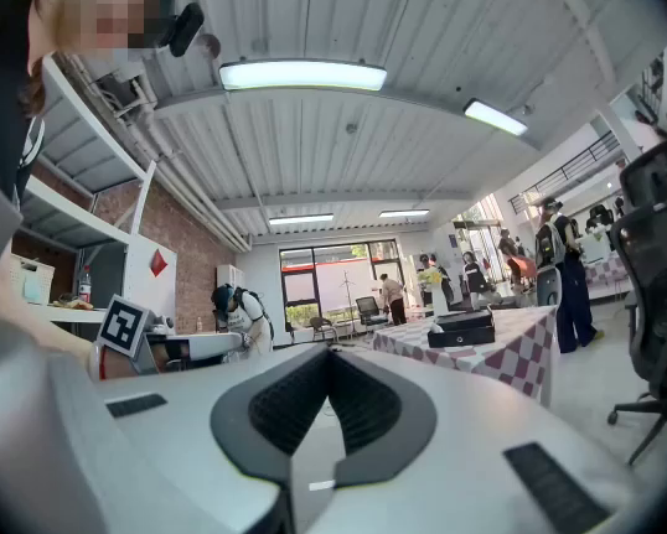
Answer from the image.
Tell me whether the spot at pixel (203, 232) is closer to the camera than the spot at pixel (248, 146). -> No
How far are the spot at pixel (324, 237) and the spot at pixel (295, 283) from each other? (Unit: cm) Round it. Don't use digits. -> One hundred forty-six centimetres
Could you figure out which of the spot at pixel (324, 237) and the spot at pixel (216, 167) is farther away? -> The spot at pixel (324, 237)
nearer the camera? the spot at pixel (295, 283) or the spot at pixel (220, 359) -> The spot at pixel (220, 359)
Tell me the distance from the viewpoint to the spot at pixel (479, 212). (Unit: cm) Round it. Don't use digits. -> Five hundred twenty-two centimetres
